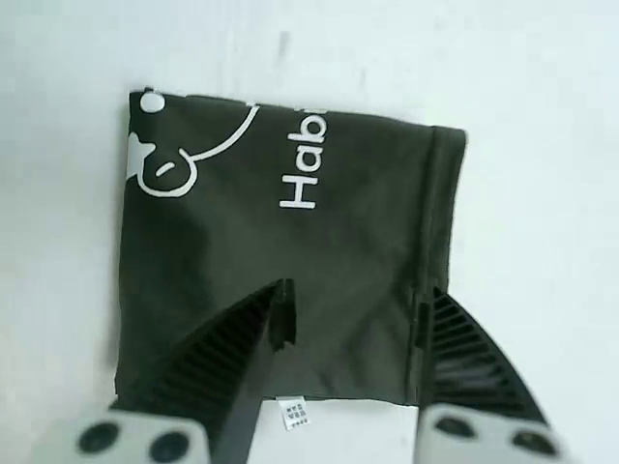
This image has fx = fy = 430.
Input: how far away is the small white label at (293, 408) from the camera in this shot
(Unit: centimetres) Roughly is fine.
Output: That's 21cm.
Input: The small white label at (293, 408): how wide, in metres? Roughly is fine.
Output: roughly 0.01m
